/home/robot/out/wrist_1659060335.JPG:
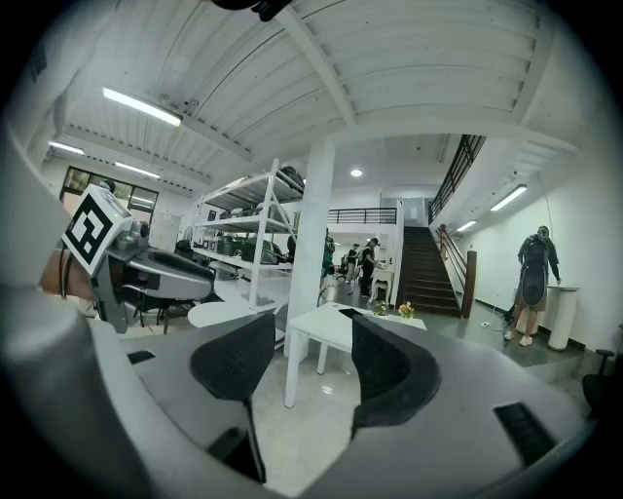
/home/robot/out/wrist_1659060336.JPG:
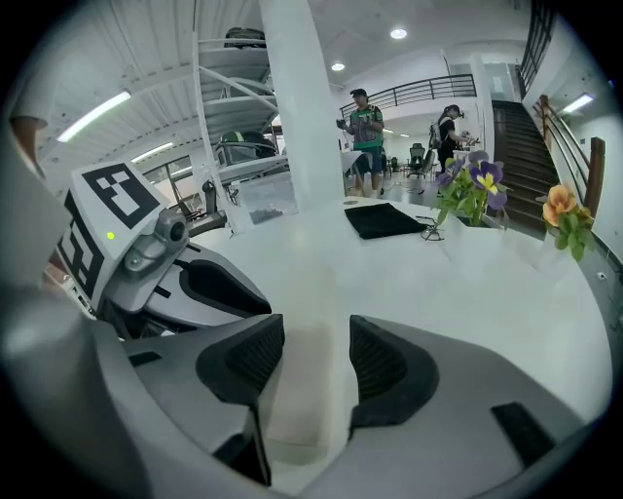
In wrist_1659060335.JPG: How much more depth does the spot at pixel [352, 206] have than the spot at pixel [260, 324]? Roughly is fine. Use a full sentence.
The spot at pixel [352, 206] sits deeper in the scene than the spot at pixel [260, 324], by 23 feet.

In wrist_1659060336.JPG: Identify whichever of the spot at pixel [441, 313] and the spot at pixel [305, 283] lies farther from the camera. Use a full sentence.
Given the spot at pixel [441, 313] and the spot at pixel [305, 283], the farther one from the lens is the spot at pixel [305, 283].

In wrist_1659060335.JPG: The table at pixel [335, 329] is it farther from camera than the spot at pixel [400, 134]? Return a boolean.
False

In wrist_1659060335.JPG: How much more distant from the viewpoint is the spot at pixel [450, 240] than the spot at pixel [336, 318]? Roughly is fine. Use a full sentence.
The distance from the camera to the spot at pixel [450, 240] exceeds that to the spot at pixel [336, 318] by 7 feet.

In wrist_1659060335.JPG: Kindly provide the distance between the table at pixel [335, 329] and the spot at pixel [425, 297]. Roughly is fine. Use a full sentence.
distance from the table at pixel [335, 329] to the spot at pixel [425, 297] is roughly 10 feet

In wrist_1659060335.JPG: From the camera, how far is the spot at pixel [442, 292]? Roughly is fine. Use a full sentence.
In camera coordinates, the spot at pixel [442, 292] has a depth of 8 feet.

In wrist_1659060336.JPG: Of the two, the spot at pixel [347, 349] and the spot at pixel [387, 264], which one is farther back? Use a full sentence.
Of the spot at pixel [347, 349] and the spot at pixel [387, 264], the one farther from the camera is the spot at pixel [387, 264].

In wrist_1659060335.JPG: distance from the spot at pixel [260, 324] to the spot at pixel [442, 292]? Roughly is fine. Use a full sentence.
The distance of the spot at pixel [260, 324] from the spot at pixel [442, 292] is about 13 feet.

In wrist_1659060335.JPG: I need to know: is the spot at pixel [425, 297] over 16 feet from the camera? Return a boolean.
False

